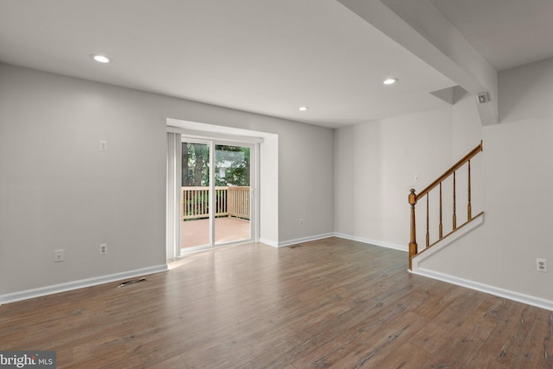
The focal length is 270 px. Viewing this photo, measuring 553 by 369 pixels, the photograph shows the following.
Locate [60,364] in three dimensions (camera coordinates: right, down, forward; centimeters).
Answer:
(-141, 118, 174)

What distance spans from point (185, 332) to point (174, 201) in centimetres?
239

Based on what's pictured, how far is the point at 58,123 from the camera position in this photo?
285 cm

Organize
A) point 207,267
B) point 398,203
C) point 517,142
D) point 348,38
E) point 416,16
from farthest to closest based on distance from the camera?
1. point 398,203
2. point 207,267
3. point 517,142
4. point 348,38
5. point 416,16

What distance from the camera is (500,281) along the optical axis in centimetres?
282

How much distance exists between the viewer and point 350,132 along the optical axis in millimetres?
5461

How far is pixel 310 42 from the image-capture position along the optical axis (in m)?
2.19

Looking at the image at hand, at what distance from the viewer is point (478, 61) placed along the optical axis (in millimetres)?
2511

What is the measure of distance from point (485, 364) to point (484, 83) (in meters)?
2.39

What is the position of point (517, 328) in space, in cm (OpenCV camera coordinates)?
(196, 117, 218)

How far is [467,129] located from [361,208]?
221 cm

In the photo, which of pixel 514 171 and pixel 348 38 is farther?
pixel 514 171

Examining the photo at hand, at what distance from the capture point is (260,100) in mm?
3780

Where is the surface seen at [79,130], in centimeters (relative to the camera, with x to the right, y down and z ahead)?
(-220, -60, 296)

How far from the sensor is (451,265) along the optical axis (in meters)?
3.18

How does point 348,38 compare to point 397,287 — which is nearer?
point 348,38

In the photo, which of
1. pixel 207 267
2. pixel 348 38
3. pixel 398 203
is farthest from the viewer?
pixel 398 203

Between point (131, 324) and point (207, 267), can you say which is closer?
point (131, 324)

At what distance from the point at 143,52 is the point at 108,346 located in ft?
7.85

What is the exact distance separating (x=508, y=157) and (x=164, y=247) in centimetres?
418

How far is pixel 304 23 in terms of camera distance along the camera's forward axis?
1.92 metres

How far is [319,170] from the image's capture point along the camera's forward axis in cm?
554

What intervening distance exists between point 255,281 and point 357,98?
2.75 metres
